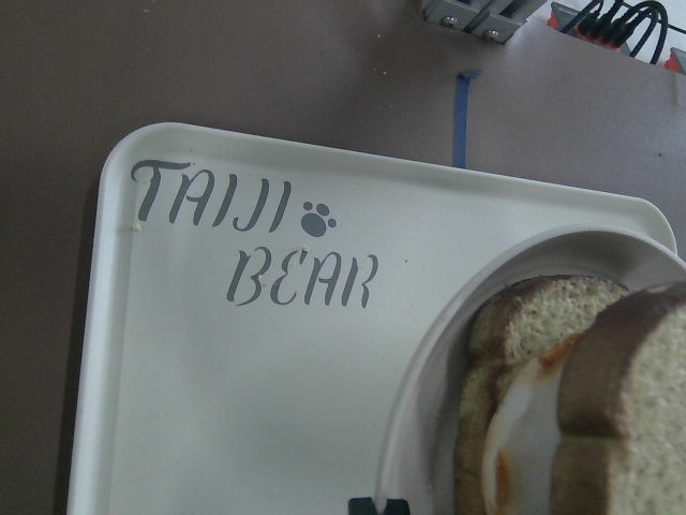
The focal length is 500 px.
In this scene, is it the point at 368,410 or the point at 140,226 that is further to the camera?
the point at 368,410

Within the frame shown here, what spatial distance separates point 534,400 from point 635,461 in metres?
0.030

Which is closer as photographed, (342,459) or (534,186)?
(342,459)

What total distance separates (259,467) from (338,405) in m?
0.050

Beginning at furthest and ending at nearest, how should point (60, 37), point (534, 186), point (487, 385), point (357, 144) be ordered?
point (534, 186)
point (357, 144)
point (60, 37)
point (487, 385)

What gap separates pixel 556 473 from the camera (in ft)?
0.428

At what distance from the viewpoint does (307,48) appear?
294 mm

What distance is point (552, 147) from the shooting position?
1.157 feet

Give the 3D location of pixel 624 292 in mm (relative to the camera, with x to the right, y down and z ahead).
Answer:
(112, 13, 198)

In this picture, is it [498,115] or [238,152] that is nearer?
[238,152]

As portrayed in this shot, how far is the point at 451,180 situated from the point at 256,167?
0.401 feet

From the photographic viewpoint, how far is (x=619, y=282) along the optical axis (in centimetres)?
21.7

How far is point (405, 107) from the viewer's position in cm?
31.3

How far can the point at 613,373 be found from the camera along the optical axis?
0.126 meters

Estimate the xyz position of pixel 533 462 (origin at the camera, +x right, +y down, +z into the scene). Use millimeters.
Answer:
(53, 56, 138)

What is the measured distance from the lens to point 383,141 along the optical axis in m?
0.303

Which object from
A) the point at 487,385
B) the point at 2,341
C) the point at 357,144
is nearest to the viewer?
the point at 487,385

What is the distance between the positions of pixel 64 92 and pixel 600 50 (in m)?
0.374

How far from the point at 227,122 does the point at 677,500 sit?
0.808 ft

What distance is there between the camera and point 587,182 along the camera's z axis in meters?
0.360

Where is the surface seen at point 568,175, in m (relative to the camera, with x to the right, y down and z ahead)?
(0.160, -0.060, 0.355)

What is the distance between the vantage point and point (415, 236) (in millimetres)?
300

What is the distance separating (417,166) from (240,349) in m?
0.148
